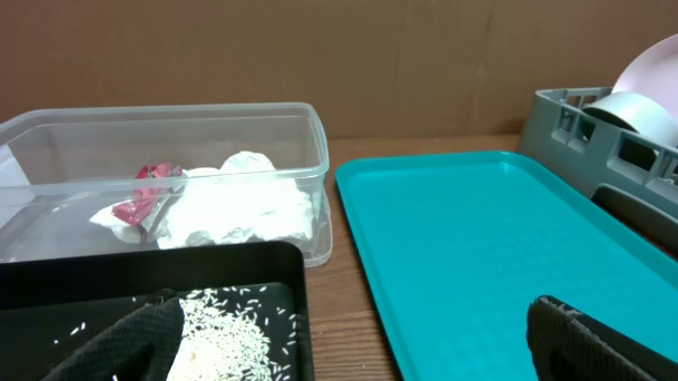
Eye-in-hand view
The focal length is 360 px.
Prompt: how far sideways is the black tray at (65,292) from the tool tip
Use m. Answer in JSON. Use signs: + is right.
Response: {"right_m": -0.238}

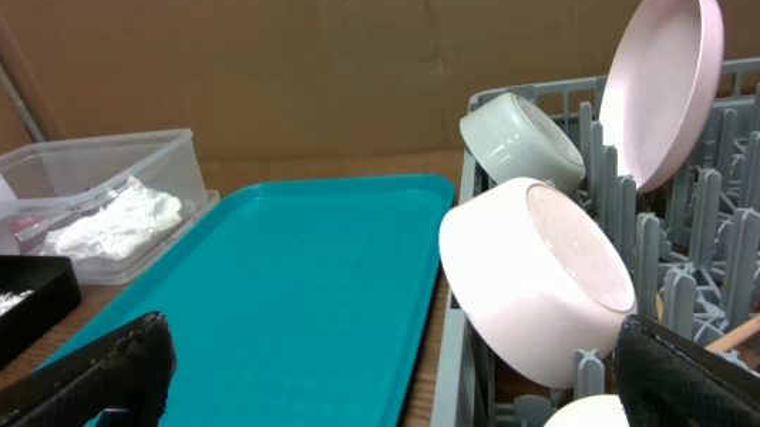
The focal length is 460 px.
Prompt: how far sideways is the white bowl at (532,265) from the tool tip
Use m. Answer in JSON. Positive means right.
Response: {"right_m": 0.066}

